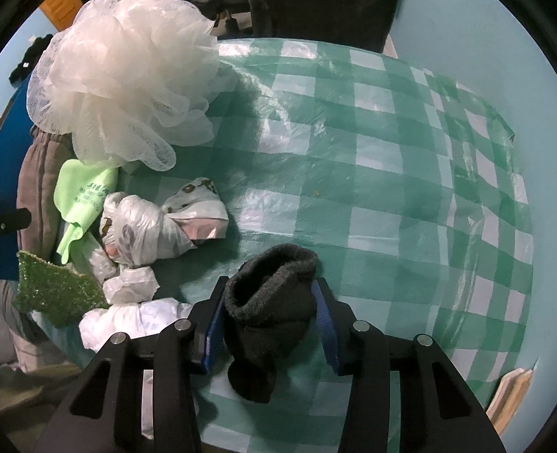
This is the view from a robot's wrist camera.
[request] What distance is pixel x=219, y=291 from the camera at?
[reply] 3.9 in
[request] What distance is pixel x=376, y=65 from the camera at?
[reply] 6.4 in
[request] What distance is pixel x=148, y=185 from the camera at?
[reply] 5.9 in
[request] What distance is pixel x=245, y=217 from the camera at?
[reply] 5.6 in
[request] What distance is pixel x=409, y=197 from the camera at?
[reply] 5.3 in
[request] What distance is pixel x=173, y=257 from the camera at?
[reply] 4.7 in
